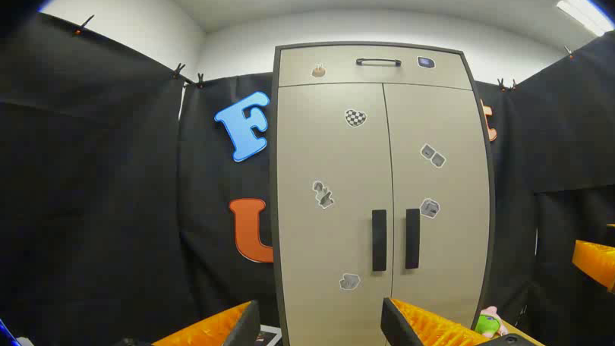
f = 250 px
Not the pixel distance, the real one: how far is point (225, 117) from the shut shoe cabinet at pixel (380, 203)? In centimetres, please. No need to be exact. About 89 cm.
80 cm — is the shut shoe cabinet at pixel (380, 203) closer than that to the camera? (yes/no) Yes.
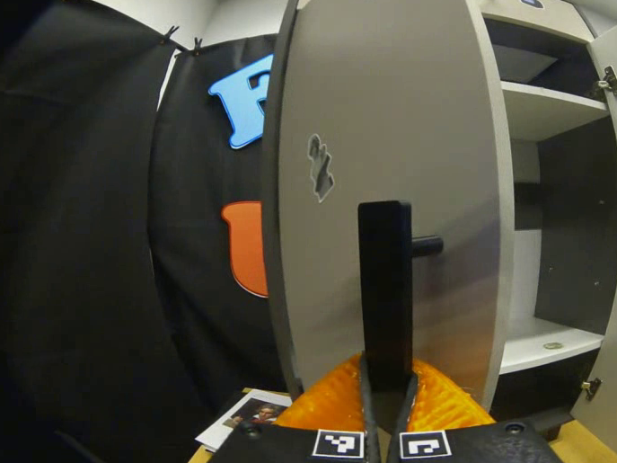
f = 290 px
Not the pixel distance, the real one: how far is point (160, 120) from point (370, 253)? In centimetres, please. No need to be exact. About 69 cm.
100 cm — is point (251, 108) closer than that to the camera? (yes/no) Yes.
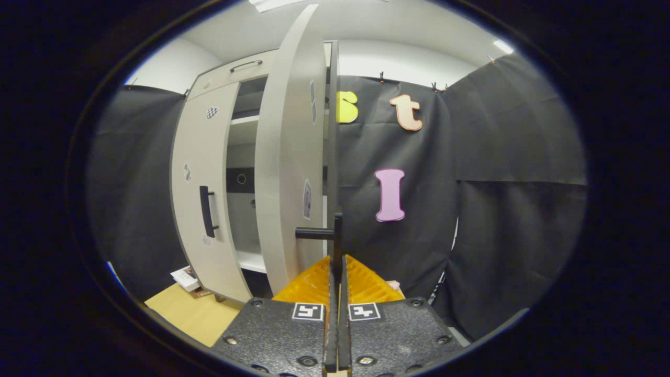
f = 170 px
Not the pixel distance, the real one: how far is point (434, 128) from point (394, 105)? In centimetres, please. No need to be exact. About 30 cm.
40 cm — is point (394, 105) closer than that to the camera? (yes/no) No.
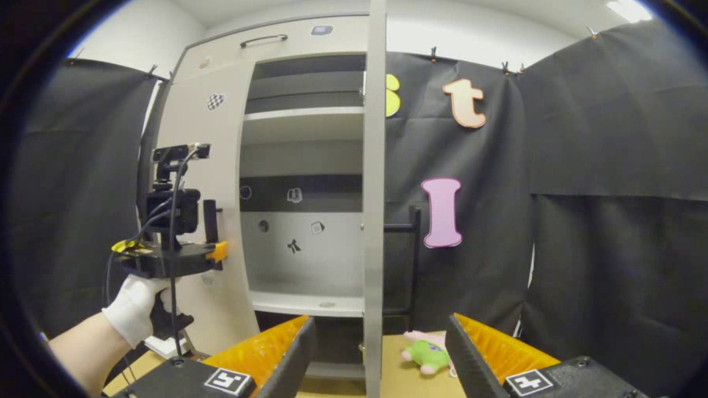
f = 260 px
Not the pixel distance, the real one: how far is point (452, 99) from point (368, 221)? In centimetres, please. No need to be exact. About 103 cm.
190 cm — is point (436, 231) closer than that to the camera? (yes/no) Yes.
